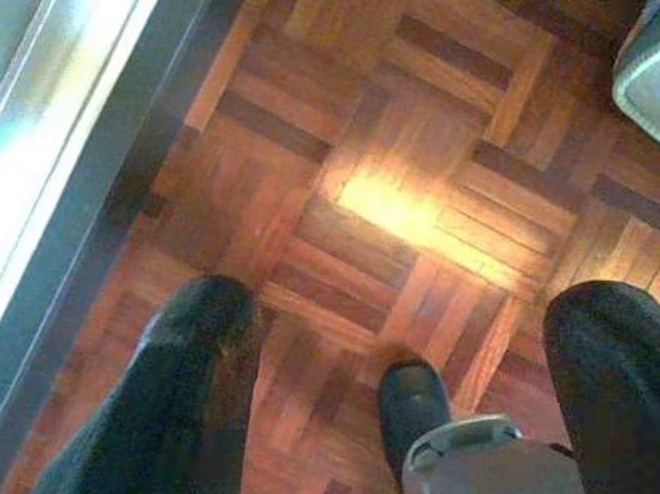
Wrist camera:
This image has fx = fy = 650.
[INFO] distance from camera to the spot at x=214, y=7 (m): 0.60
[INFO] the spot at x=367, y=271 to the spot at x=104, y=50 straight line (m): 0.31
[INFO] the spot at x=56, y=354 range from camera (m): 0.63
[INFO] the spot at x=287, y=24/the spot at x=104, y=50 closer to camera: spot at x=104, y=50
